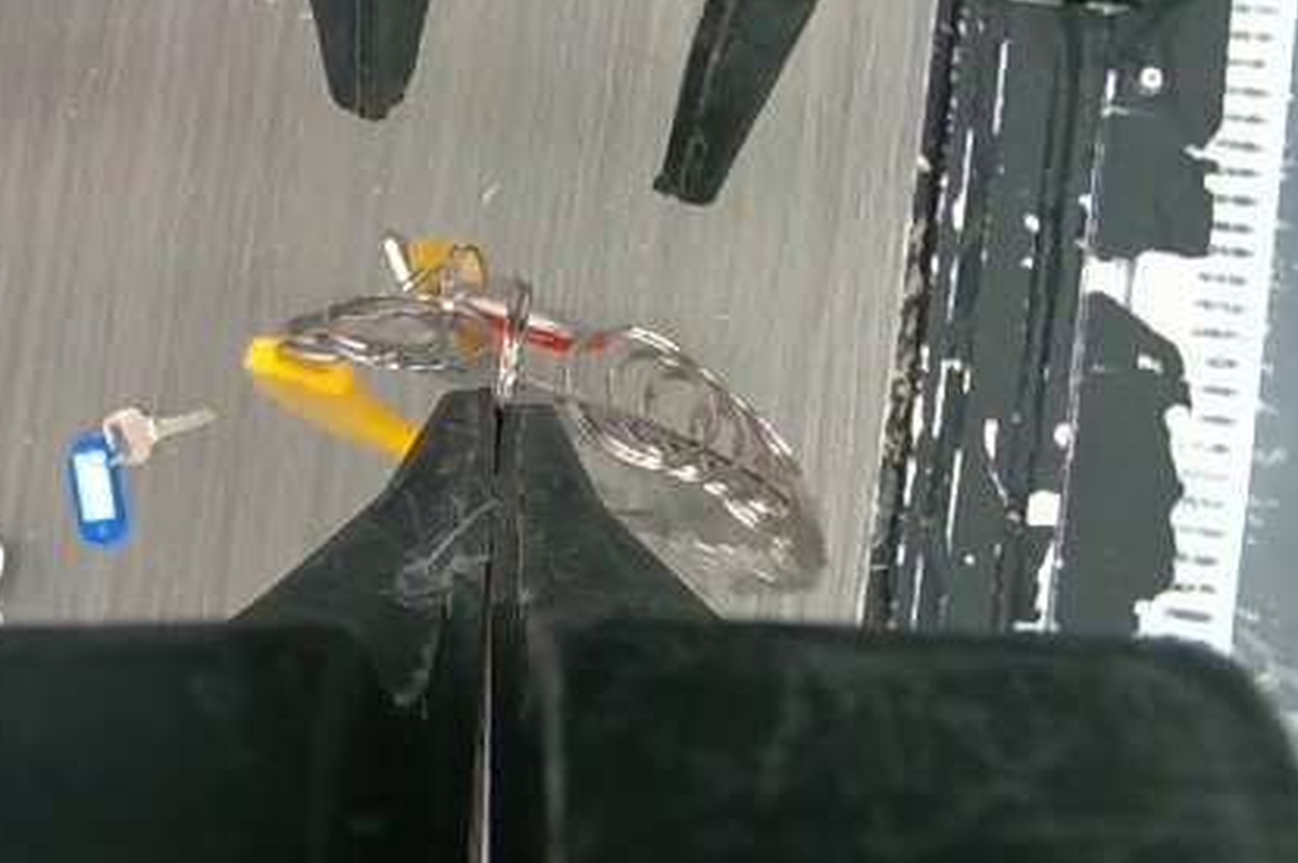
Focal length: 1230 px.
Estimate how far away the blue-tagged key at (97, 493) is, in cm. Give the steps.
Physical size ≈ 4.7 cm
Opposite edges: (88, 437), (106, 542)
Size in pixels = √((106 − 88)² + (542 − 437)²) = 107 px
Distance = focal length × physical size / size in pixels = 1230 × 4.7 / 107 = 54.0 cm
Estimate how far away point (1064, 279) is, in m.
0.489
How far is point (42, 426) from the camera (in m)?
0.558
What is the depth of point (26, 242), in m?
0.566
